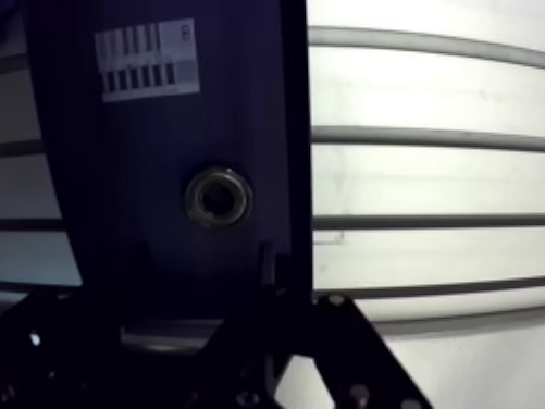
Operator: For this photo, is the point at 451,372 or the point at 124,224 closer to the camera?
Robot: The point at 124,224
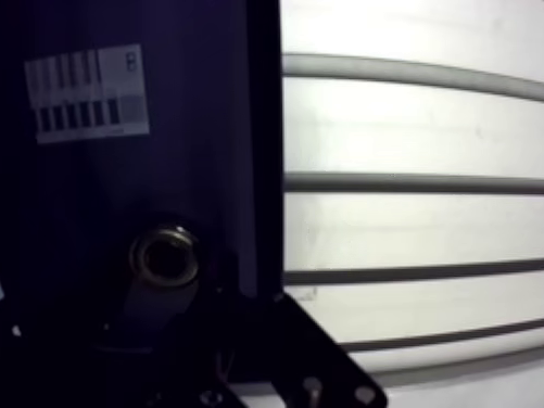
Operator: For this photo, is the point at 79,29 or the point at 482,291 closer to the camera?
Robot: The point at 79,29
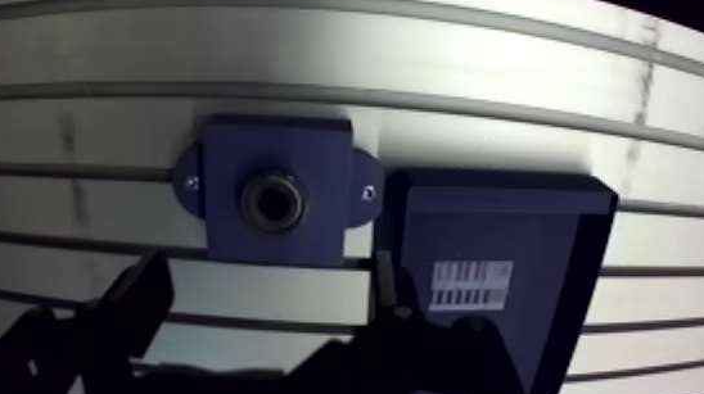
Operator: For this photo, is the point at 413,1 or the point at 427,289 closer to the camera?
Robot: The point at 413,1
